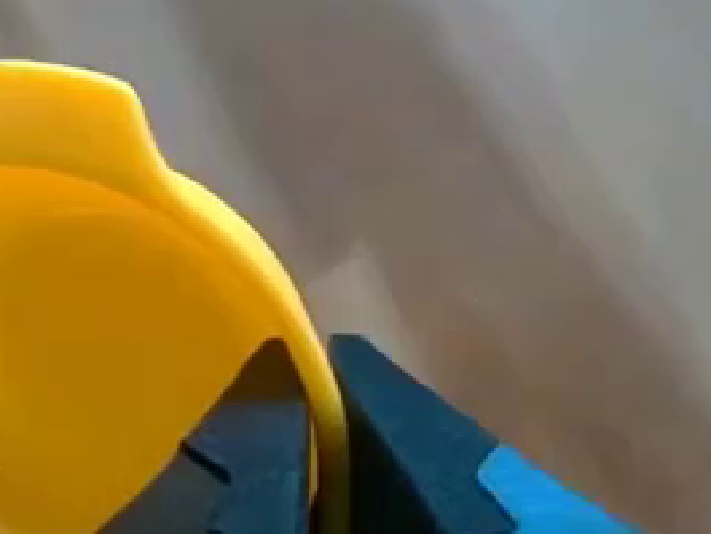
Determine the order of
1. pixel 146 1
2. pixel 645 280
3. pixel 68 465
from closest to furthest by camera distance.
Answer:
pixel 68 465, pixel 645 280, pixel 146 1

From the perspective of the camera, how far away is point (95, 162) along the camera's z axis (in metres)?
0.09

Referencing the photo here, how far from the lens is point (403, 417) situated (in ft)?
0.27

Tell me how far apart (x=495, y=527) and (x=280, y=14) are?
13.0 centimetres

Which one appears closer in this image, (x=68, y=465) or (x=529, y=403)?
(x=68, y=465)

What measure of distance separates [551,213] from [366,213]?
0.03 m

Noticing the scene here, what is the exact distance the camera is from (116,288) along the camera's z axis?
4.62 inches

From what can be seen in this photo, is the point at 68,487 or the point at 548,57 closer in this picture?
the point at 68,487

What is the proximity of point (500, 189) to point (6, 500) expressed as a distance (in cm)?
9.8

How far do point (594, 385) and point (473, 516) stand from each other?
94 millimetres

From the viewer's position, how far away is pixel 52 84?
92 millimetres

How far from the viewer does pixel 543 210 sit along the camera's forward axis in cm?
15.8

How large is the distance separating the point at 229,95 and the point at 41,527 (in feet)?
0.30

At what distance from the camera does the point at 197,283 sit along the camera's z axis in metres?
0.12

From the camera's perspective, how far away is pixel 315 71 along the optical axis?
0.555ft

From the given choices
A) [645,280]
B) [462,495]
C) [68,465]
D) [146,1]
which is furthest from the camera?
[146,1]

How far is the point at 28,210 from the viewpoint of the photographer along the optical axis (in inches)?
4.45

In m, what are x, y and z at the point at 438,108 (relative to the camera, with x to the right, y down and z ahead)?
(0.015, -0.030, 0.164)

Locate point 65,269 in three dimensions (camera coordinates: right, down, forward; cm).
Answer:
(-4.0, 0.0, 11.7)

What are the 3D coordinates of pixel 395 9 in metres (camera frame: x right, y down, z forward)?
(0.007, -0.050, 0.167)

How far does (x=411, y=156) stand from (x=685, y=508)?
0.07m

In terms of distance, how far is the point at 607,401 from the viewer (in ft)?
0.50

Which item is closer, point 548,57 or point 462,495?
point 462,495
